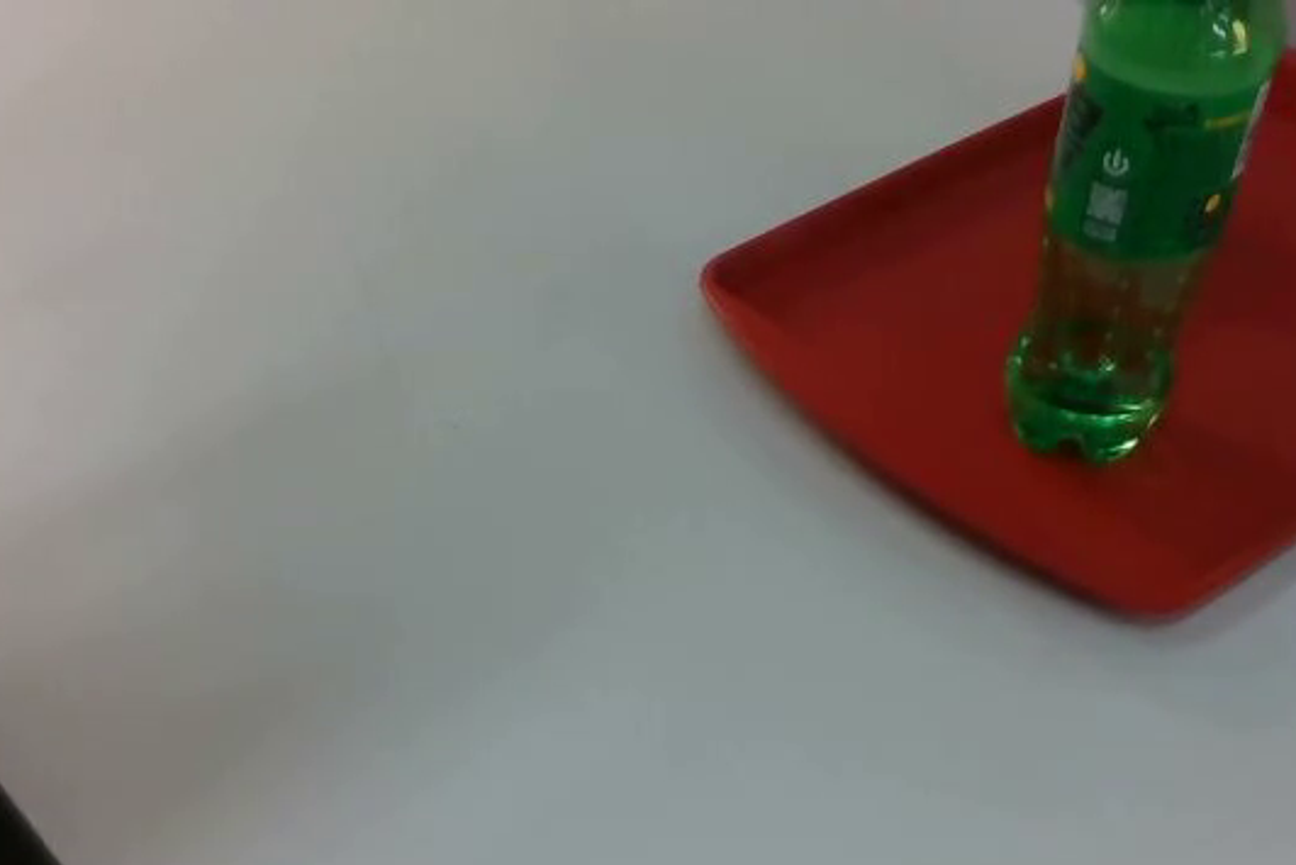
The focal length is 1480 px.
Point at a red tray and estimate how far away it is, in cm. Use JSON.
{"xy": [880, 305], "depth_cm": 64.6}
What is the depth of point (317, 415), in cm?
60.3
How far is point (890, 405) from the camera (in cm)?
60.1
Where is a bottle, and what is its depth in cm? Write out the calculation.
Position in the image: (1172, 74)
Edges: (1046, 200), (1220, 238)
Apparent size = sqrt((1220 - 1046)^2 + (238 - 200)^2) = 178 px
Actual size ≈ 5.9 cm
Depth = focal length * actual size / apparent size = 1480 * 5.9 / 178 = 49.1 cm
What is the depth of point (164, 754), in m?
0.491
